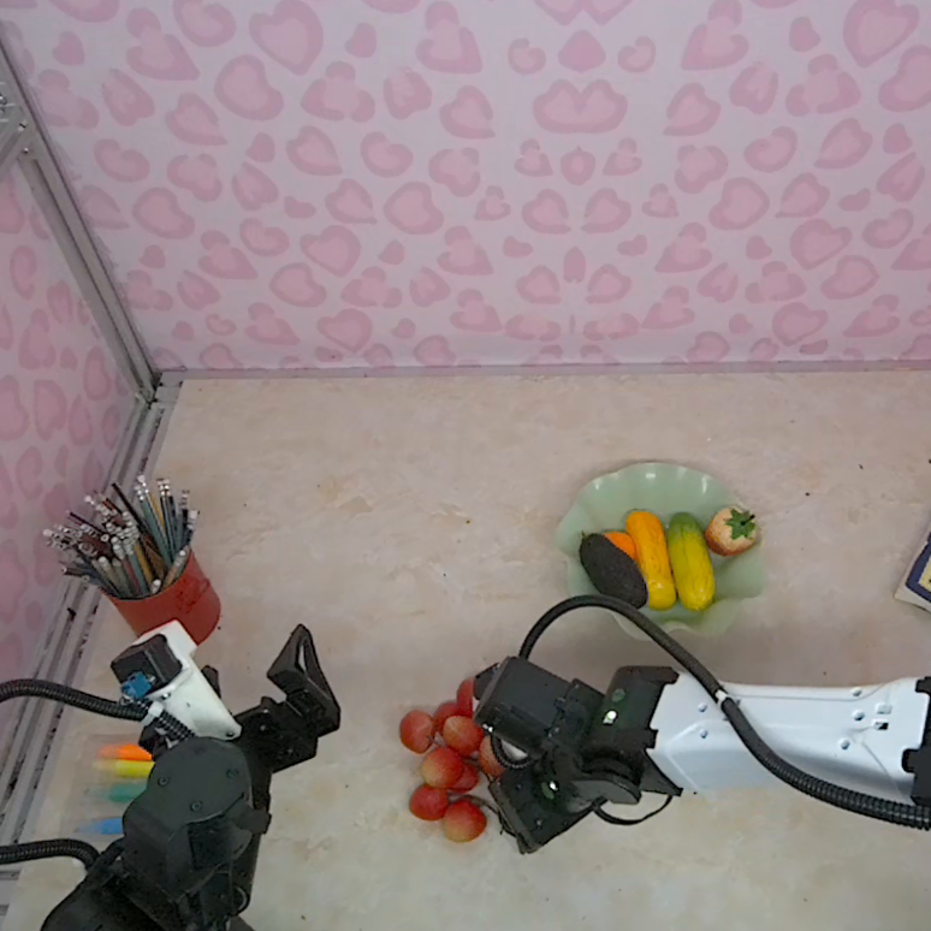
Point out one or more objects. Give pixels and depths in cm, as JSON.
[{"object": "red fake strawberry", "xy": [733, 529], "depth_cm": 96.4}, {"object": "dark fake avocado", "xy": [602, 558], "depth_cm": 96.5}]
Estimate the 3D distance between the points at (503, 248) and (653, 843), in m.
0.697
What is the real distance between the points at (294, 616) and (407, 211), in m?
0.490
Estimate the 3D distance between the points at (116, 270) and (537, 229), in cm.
53.4
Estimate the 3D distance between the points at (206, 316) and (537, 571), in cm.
56.7
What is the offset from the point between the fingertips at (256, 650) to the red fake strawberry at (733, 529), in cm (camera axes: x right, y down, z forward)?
44.0, -7.7, 23.3
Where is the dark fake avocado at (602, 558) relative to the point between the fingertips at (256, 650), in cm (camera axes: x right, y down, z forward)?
29.9, -4.6, 23.4
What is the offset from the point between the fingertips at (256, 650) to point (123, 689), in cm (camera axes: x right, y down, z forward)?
-4.1, -0.8, -14.9
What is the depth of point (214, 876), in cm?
54.6
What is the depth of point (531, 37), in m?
0.933
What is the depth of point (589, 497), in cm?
104.9
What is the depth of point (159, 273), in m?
1.142
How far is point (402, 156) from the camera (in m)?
1.028
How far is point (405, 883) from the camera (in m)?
0.823
